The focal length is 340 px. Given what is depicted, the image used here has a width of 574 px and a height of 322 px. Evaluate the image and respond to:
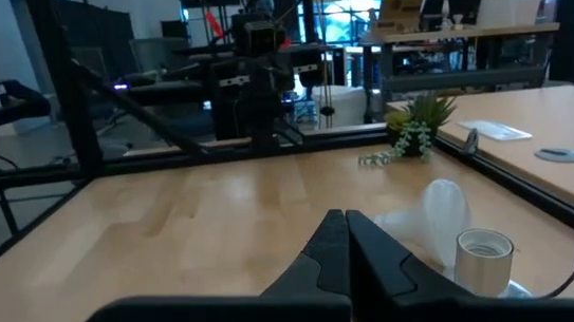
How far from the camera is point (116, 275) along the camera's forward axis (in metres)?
0.412

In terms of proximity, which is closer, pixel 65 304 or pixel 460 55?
pixel 65 304

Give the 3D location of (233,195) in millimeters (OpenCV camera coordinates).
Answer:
(-89, 59, 588)

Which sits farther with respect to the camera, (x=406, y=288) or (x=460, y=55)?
(x=460, y=55)

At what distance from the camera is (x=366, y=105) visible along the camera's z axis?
2.753 m

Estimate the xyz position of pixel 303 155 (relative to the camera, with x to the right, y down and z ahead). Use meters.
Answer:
(0.038, -0.011, 0.750)

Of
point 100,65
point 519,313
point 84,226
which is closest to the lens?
point 519,313

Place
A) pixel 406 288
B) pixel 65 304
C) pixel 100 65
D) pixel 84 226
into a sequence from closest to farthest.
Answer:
pixel 406 288 < pixel 65 304 < pixel 84 226 < pixel 100 65

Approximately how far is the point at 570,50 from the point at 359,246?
567.2cm

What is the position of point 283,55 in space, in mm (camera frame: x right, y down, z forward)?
(-4, -174, 570)

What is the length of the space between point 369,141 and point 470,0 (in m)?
2.209

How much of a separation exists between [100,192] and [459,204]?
2.002 ft

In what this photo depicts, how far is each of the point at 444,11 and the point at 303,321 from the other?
108.76 inches

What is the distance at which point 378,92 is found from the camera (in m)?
2.638

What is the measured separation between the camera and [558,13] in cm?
415.1

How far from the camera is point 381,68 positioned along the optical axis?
2.499 metres

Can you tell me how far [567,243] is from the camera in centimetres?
36.9

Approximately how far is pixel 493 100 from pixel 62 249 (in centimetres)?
120.3

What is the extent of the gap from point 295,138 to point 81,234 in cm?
44.2

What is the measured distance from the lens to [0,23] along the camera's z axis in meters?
4.213

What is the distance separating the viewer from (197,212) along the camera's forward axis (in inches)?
21.30

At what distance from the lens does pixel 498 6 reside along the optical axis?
225.5cm

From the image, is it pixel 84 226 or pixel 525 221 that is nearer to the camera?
pixel 525 221
